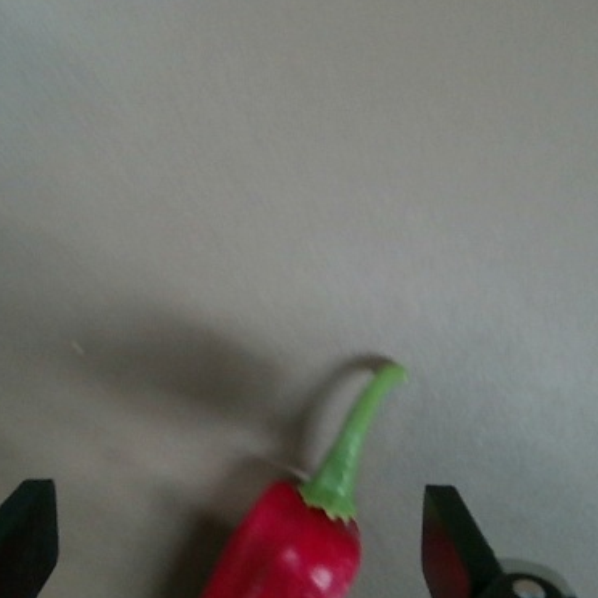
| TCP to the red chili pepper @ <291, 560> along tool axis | 0.5 in |
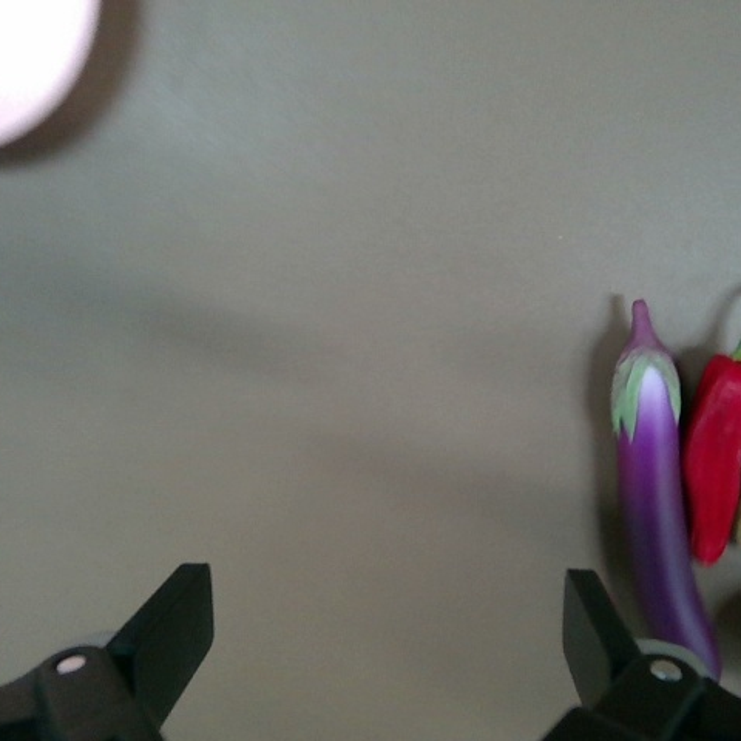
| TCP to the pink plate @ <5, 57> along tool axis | 6.6 in |
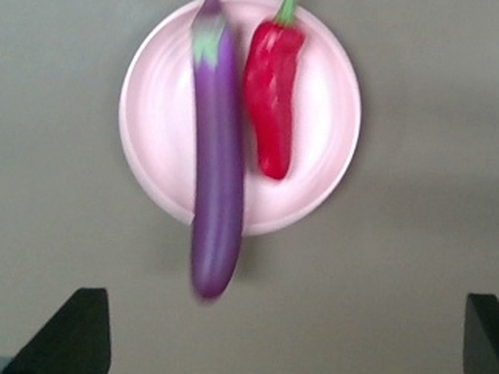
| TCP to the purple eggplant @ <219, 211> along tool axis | 11.9 in |
